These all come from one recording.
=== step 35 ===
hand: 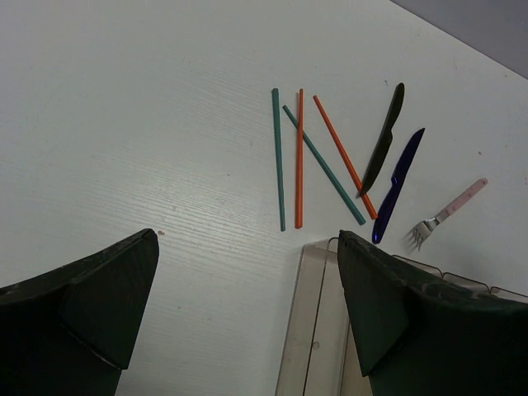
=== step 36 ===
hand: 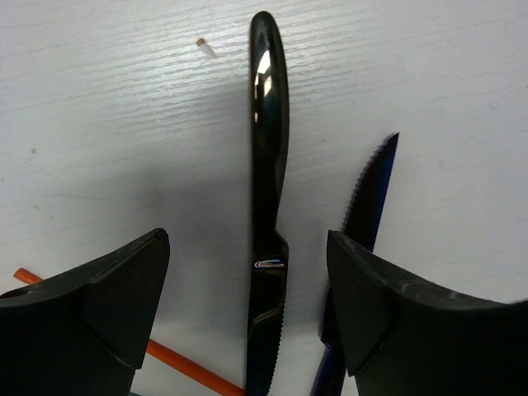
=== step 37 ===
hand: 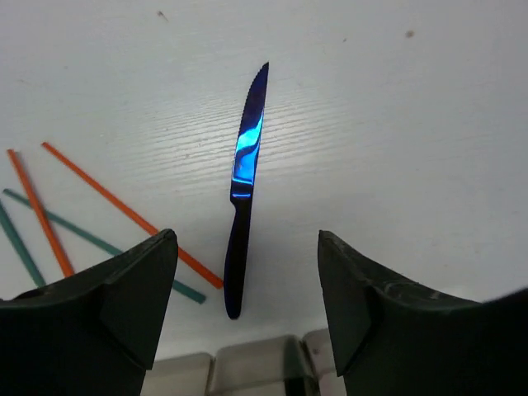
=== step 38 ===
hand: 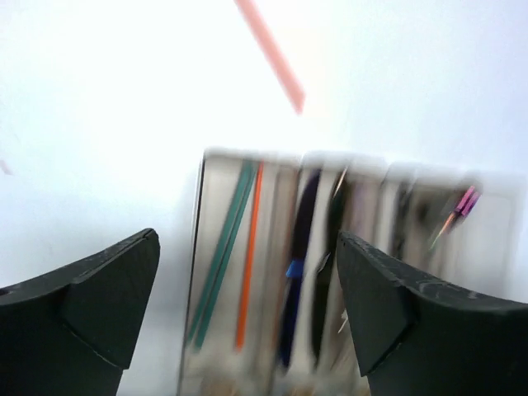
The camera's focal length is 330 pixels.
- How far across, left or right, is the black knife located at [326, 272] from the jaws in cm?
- 7.8 cm right to line up with the black knife located at [326, 272].
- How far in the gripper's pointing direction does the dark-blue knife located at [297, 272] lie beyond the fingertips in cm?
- Roughly 7.5 cm ahead of the tips.
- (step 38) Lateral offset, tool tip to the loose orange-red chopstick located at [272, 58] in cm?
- Probably 1.8 cm right.
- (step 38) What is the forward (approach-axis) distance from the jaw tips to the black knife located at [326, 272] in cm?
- Approx. 7.8 cm.
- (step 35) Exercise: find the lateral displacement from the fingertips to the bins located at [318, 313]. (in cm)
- I'd say 7.6 cm right.
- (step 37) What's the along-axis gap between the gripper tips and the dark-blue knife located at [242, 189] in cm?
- The dark-blue knife located at [242, 189]: 9.7 cm.
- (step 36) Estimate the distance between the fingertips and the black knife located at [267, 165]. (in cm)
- roughly 3.4 cm
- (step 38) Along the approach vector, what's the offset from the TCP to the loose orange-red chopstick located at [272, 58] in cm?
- 22.8 cm in the pointing direction.
